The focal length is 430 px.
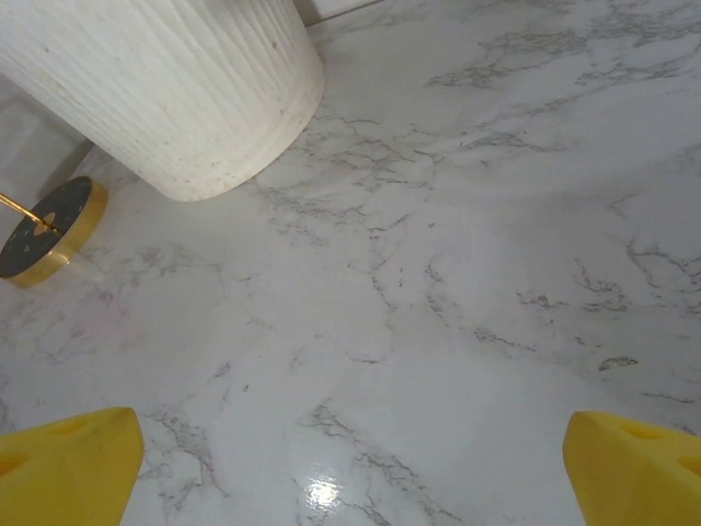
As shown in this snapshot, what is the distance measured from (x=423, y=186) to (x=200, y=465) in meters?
0.223

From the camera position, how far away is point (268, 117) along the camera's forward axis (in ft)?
1.211

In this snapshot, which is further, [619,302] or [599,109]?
[599,109]

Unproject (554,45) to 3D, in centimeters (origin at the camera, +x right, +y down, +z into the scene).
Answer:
(14.8, -16.0, 30.8)

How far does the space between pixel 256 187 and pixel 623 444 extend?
350 mm

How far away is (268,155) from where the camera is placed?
388mm

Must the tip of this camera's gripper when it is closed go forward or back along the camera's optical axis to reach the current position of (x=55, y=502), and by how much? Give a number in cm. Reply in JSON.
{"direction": "back", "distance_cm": 2.5}

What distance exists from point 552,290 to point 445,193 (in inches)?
3.82

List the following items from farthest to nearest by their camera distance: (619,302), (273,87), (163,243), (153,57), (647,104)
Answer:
(163,243)
(273,87)
(153,57)
(647,104)
(619,302)

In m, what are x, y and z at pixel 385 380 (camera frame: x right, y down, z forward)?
(0.018, 0.060, 0.228)

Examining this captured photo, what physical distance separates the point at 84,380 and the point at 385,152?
0.301m

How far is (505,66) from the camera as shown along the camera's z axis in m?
0.321

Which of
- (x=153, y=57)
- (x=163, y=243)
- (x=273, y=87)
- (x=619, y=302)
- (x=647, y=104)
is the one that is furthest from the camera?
(x=163, y=243)

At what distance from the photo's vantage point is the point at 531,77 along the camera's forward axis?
0.991ft

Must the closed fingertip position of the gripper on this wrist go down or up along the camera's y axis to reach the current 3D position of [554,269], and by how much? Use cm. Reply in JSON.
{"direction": "up", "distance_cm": 3.5}

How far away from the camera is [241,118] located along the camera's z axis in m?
0.355

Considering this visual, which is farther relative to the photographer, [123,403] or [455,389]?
[123,403]

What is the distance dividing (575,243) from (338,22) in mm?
404

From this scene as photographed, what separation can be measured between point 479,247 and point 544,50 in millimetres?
173

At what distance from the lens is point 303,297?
0.941 ft

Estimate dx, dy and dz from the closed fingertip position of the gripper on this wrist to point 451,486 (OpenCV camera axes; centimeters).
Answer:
(4.4, 6.0, 9.4)

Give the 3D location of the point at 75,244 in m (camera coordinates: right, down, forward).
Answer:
(-0.308, -0.024, 0.479)

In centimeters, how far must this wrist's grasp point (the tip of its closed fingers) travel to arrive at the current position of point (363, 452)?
13.2

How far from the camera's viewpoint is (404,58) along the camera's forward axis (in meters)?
0.389

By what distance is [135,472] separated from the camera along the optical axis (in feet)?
0.305

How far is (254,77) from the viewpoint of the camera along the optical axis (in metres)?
0.345
